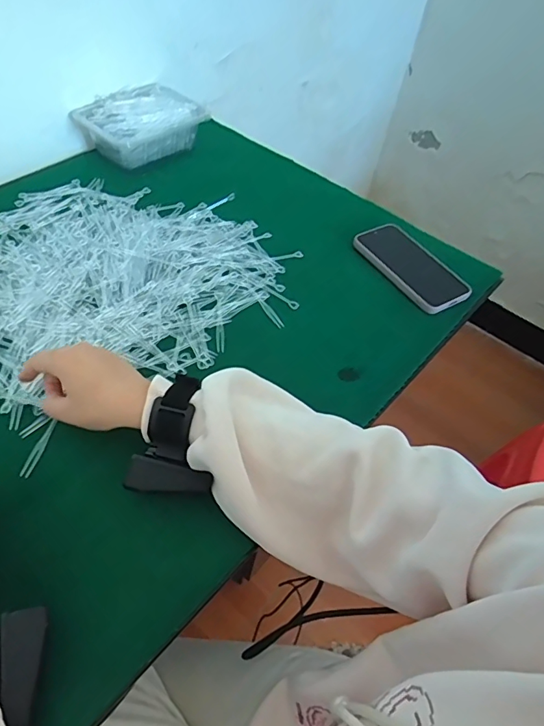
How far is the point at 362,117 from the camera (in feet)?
4.546

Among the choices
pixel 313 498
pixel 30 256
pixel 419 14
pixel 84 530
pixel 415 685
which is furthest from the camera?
pixel 419 14

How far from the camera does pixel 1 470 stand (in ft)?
1.332

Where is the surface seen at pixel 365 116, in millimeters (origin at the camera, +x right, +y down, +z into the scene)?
(257, -684, 1391)

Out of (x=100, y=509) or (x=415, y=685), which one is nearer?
(x=415, y=685)

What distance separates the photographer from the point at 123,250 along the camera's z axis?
59.2cm

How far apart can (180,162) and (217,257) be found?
0.242m

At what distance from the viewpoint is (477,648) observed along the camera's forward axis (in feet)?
0.888

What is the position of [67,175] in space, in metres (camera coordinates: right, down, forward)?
(-0.305, -0.277, 0.709)

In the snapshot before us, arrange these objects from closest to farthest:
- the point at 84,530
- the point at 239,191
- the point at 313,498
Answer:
the point at 313,498 < the point at 84,530 < the point at 239,191

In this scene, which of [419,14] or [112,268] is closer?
[112,268]

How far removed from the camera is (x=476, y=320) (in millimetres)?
1648

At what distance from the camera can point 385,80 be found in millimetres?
1322

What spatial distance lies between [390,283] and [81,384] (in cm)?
40.8

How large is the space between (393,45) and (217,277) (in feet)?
3.342

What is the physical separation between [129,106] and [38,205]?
204 millimetres

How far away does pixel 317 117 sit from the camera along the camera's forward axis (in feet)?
4.361

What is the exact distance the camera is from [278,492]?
0.377m

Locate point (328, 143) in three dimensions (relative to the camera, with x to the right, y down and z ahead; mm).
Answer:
(157, -623, 1411)

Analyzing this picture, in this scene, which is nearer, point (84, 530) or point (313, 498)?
point (313, 498)

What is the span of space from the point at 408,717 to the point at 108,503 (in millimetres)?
299

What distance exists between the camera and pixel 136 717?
432mm

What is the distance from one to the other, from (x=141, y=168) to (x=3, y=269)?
290 mm
